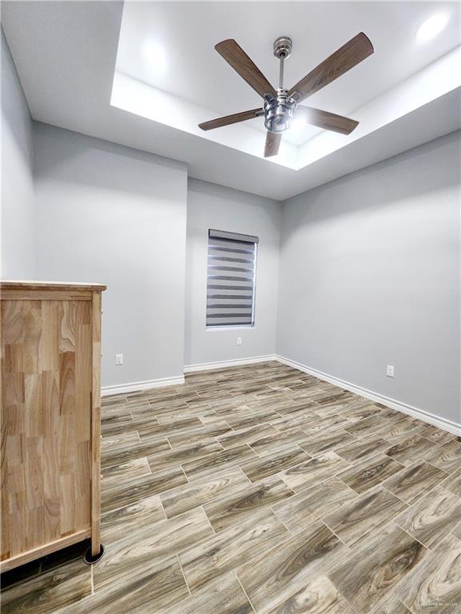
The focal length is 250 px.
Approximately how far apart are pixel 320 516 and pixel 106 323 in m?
2.47

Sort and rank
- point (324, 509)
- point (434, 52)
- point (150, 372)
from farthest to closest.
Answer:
point (150, 372) > point (434, 52) > point (324, 509)

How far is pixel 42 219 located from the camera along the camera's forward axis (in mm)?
2400

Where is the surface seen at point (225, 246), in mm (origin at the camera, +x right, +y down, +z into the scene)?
(-78, -905, 3771)

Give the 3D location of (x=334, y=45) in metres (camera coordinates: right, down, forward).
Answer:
(0.75, -1.89, 1.82)

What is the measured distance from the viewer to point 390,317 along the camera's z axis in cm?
270

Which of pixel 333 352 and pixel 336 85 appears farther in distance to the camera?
pixel 333 352

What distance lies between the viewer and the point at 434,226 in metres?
2.39

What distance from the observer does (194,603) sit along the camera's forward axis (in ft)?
3.11

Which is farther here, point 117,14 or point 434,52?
point 434,52

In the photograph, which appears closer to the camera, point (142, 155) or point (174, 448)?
point (174, 448)

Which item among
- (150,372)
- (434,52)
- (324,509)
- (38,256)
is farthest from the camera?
(150,372)

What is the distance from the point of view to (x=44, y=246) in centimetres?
243

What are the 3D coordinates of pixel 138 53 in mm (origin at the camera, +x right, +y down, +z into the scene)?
(-701, -1944, 1926)

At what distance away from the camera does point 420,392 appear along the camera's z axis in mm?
2453

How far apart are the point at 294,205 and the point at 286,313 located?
1734mm

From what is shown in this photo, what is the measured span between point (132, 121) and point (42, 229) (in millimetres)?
1311

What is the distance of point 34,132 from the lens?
2312mm

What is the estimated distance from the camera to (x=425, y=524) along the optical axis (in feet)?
4.32

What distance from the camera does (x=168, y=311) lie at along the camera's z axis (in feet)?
10.00

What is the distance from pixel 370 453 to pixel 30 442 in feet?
6.92

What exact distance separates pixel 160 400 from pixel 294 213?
10.9 feet

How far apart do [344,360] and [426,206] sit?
1864 millimetres
